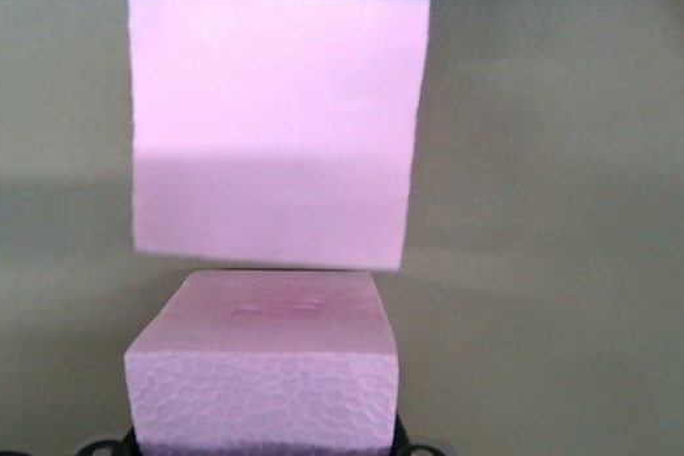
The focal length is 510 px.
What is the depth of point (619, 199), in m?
0.167
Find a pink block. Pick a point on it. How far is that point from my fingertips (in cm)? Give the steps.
Where the fingertips would meet: pixel (276, 423), depth ≈ 16.4 cm
Pink block: pixel (276, 96), depth ≈ 10.4 cm
Ahead = object depth - fingertip depth = 10.4 - 16.4 = -6.0 cm
Right of the fingertips ≈ 0.4 cm
Down from the fingertips ≈ -9.0 cm
Total distance = sqrt(ahead^2 + right^2 + down^2) = sqrt((-6.0)^2 + 0.4^2 + (-9.0)^2) = 10.8 cm
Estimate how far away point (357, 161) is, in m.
0.107
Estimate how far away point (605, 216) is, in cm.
16.8
